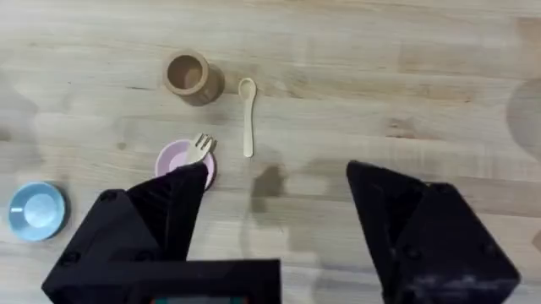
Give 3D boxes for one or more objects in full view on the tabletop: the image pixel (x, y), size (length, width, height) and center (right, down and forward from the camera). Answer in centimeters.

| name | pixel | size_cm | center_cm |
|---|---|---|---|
| wooden cup | [187, 73] | [6.4, 5.9, 5.7] | [-9.9, -9.2, 40.8] |

